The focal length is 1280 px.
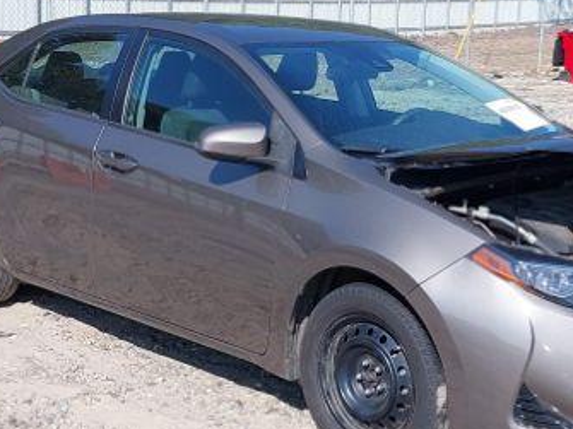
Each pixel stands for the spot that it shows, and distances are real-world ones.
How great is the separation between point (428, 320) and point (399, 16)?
96.7ft

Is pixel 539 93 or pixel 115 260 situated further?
pixel 539 93

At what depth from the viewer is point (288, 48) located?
5501 millimetres

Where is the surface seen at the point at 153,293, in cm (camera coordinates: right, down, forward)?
(-57, 34, 550)

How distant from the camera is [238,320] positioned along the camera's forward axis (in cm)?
513

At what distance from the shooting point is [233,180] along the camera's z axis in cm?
512

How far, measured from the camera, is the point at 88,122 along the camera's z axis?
19.1 feet

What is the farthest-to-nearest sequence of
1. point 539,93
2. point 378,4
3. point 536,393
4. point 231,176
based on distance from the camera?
point 378,4, point 539,93, point 231,176, point 536,393

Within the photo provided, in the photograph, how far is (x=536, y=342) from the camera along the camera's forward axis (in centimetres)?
423

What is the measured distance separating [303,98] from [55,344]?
191 centimetres

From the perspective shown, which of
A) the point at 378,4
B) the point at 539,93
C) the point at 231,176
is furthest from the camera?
the point at 378,4

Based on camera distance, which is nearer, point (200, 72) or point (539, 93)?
point (200, 72)

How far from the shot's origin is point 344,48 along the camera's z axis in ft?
18.8

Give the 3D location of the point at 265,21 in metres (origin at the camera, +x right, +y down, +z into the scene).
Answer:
(-0.10, -0.91, 6.01)

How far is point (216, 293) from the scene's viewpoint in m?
5.20

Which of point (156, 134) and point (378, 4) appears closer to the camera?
point (156, 134)

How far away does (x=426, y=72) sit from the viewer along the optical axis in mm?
5923

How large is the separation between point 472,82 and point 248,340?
1.82 meters

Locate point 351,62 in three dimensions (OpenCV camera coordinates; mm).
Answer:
(288, -675, 5638)

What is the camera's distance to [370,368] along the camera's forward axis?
4692mm

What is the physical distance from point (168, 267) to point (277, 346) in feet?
2.20

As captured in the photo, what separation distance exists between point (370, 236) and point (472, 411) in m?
0.72

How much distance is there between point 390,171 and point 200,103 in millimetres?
1078
